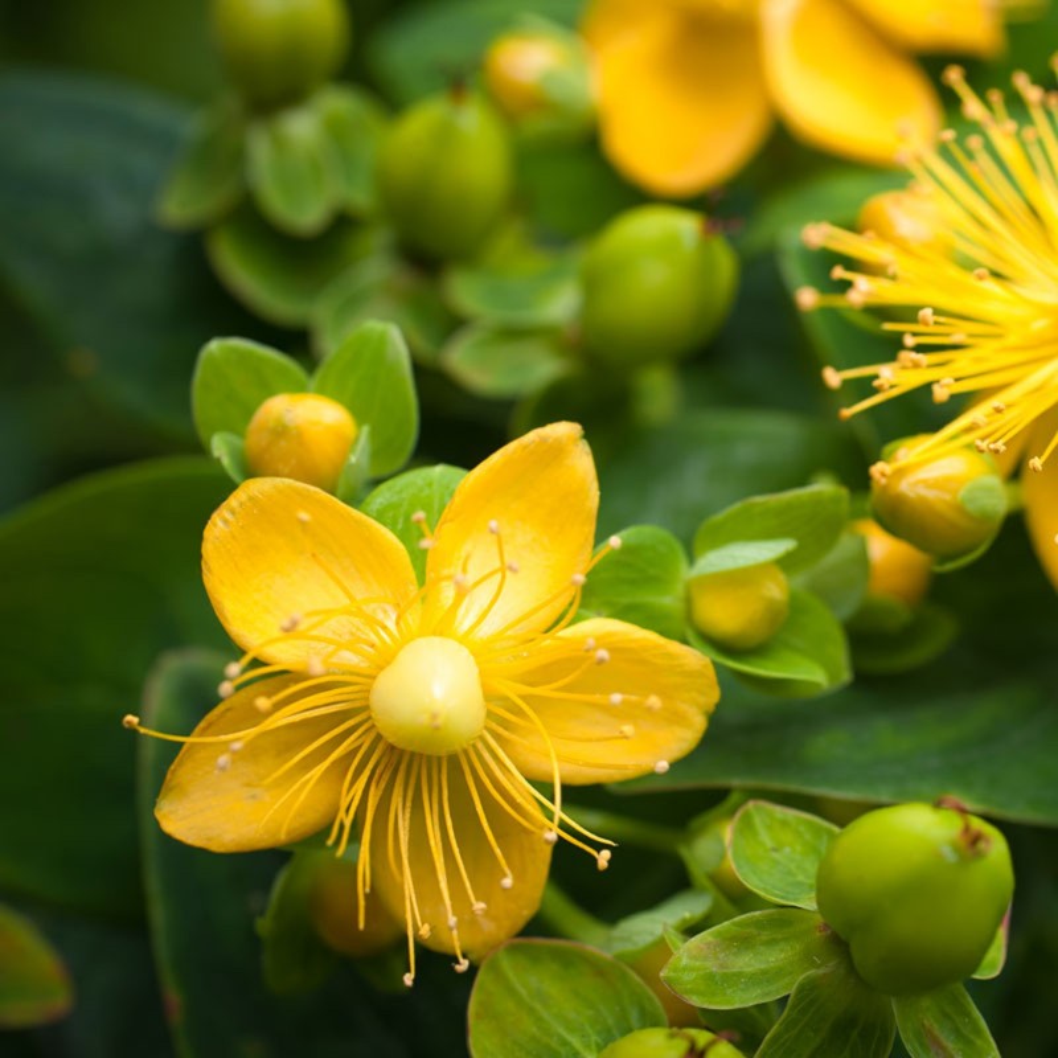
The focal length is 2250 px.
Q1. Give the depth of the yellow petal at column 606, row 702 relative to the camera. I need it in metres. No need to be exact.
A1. 0.13

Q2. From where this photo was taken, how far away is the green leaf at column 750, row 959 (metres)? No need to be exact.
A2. 0.12

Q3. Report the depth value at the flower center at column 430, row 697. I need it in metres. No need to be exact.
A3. 0.12

